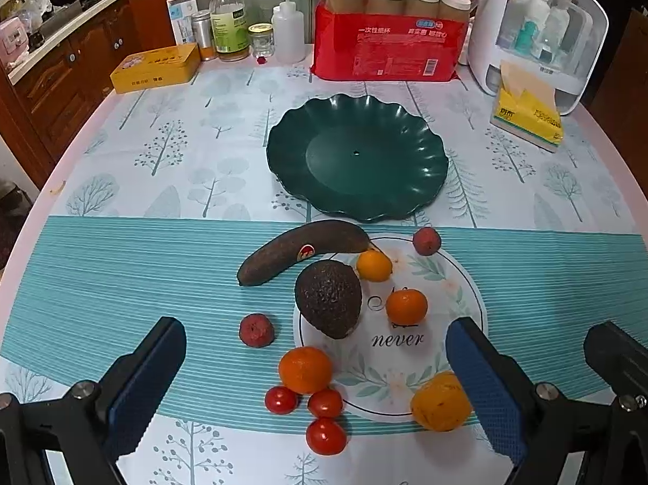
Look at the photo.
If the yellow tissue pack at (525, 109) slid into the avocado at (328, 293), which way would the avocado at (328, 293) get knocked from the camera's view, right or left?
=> Left
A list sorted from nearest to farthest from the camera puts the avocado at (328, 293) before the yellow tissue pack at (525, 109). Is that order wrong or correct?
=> Correct
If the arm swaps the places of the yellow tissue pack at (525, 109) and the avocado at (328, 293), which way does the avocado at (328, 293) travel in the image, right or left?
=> Right
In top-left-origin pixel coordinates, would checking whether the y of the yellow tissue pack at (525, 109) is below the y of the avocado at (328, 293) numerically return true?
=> Yes
